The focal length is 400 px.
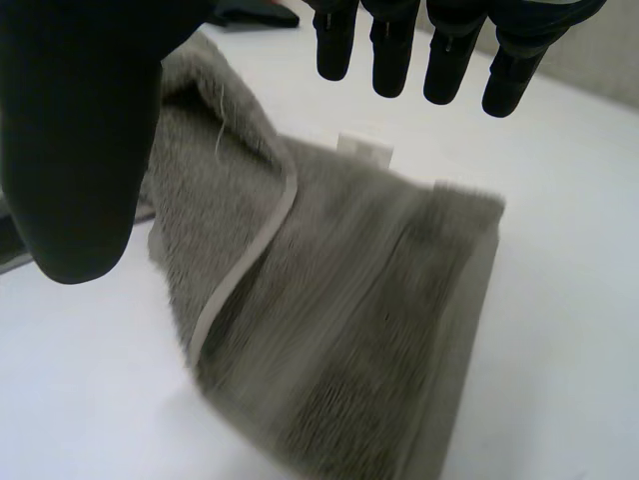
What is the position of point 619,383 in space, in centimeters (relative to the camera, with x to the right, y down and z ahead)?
(17.5, 8.5, 22.5)

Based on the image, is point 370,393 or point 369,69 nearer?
point 370,393

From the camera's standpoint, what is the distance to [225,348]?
0.203 m

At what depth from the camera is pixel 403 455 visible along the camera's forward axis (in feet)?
0.594

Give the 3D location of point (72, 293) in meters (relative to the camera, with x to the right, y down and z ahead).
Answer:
(-0.135, 0.031, 0.216)

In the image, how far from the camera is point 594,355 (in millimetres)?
236

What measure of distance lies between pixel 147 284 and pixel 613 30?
66.1 centimetres

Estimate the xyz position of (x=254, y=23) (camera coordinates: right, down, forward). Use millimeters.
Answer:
(-86, -296, 542)

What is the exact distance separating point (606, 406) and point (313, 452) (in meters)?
0.164

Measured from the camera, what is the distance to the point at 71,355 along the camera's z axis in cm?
19.1

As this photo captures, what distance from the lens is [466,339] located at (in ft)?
0.757

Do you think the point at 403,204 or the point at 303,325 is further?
the point at 403,204

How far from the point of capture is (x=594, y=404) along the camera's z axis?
21.3 cm

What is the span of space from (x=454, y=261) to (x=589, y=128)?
1.175ft

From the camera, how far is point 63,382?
18.1 centimetres

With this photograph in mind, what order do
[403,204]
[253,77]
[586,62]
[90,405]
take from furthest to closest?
[586,62]
[253,77]
[403,204]
[90,405]

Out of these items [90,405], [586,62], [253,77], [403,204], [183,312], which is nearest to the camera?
[90,405]

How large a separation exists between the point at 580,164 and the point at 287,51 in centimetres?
36.5

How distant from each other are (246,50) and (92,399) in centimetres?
43.1

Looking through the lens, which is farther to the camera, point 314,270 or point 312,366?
point 314,270

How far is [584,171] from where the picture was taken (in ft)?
1.305

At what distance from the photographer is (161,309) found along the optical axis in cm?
21.8
